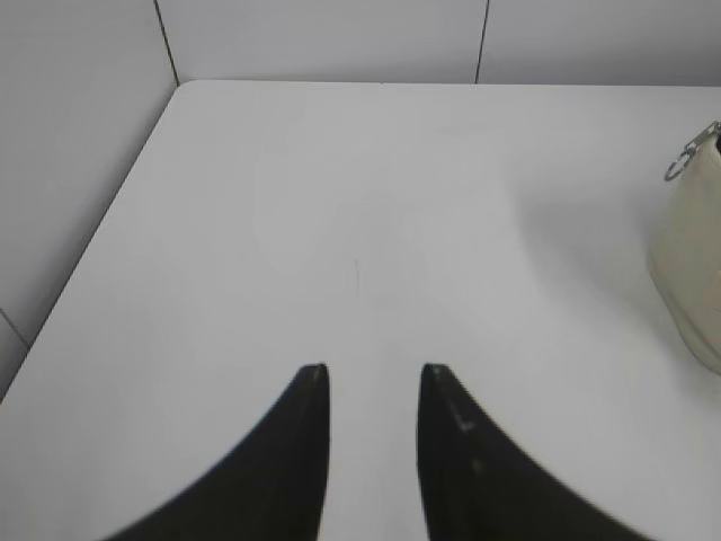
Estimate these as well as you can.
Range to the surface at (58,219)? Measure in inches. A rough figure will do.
roughly 19 in
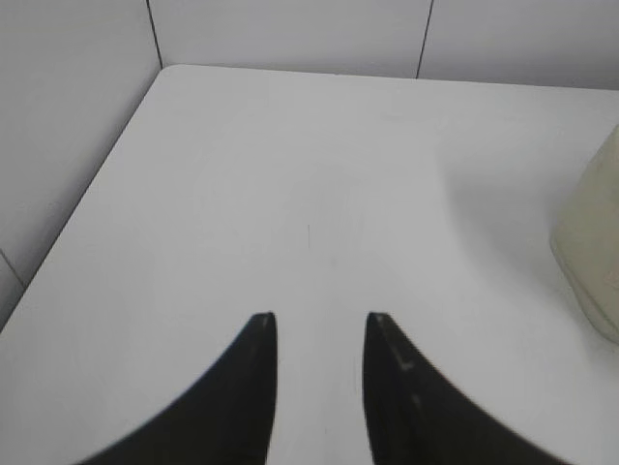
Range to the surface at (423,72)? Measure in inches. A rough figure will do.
roughly 29 in
